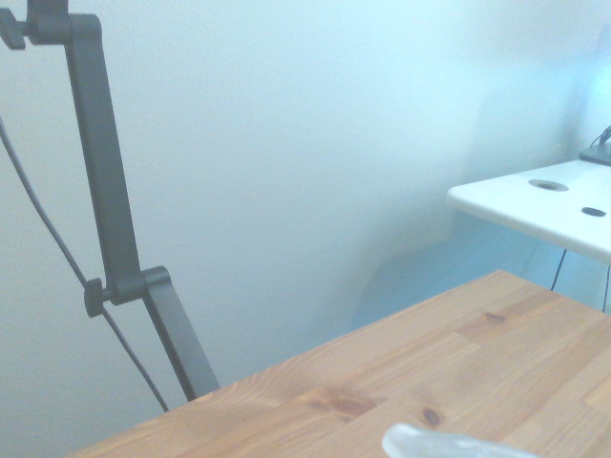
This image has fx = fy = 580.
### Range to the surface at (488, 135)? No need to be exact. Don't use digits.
forty-eight inches

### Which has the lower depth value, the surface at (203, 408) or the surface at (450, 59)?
the surface at (203, 408)

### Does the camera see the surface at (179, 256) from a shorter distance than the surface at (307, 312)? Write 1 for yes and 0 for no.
1

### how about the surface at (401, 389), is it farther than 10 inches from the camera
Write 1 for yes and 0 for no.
1

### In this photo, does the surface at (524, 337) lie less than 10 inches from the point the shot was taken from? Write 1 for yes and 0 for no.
0

